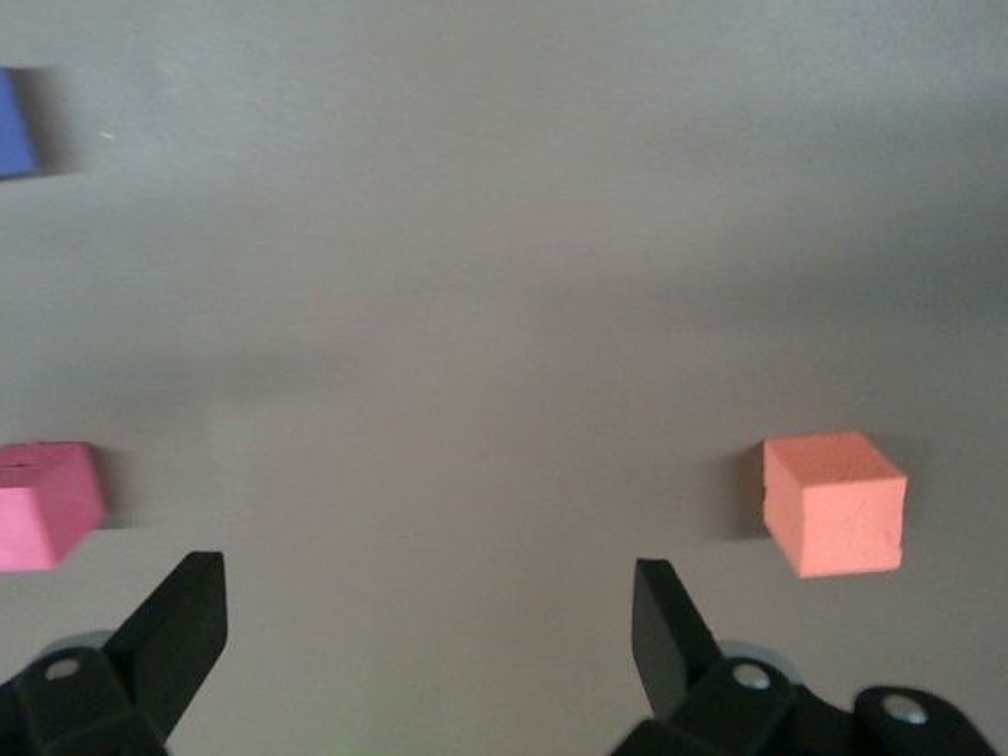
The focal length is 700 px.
Would the orange block near [835, 492] have to shift left in the image to move horizontally toward the pinkish-red cube near [16, 513]?

Yes

With columns numbered from the left edge, is the column shift that would bring the pinkish-red cube near [16, 513] to the centre positive or negative?

Positive

For someone behind the camera facing the same way, is the orange block near [835, 492] on their right-hand side?

Yes

